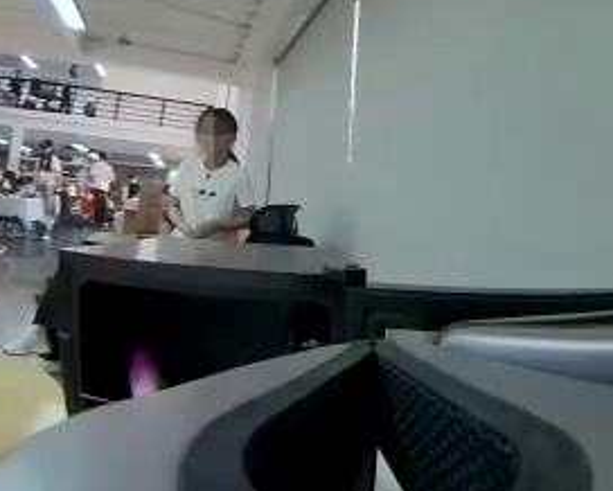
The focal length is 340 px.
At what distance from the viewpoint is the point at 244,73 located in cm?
351.1

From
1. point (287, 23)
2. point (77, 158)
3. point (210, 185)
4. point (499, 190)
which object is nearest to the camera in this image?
point (499, 190)

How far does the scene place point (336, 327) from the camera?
0.398 metres

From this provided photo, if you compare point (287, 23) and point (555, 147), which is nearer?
point (555, 147)

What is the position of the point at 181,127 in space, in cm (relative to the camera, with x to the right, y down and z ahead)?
(-187.8, -167.1, 474.8)

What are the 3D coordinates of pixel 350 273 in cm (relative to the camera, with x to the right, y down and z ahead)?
(4.6, 3.0, 36.2)

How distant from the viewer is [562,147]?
0.607 metres

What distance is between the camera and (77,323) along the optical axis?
41.1 centimetres

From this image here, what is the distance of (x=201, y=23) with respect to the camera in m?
2.914

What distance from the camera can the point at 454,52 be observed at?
89.2 cm

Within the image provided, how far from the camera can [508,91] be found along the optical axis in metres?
0.725

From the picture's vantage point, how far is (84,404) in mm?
415

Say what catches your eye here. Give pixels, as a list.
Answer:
- fridge [206,327]

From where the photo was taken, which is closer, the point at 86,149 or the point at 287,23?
the point at 287,23

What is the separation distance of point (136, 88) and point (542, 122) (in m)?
5.397

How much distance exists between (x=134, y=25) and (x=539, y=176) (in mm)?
3864

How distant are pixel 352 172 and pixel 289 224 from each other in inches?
15.19

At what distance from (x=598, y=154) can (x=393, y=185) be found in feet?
2.532
